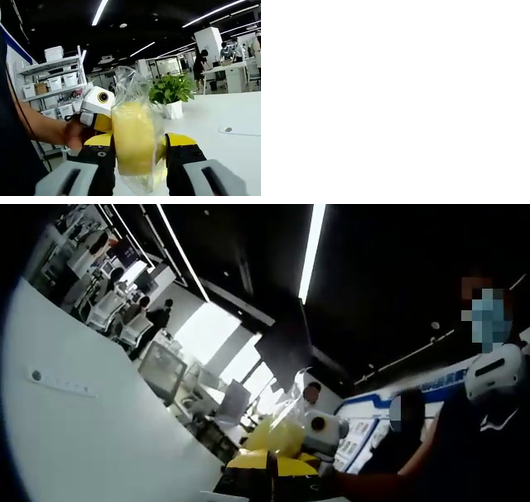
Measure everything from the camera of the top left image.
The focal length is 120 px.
range to pixel <43, 79> = 114.1 inches
the small potted green plant at <171, 95> depth value = 31.2 inches
Euclidean the bagged yellow silicone block at <134, 143>–pixel <242, 117> = 28.0 inches
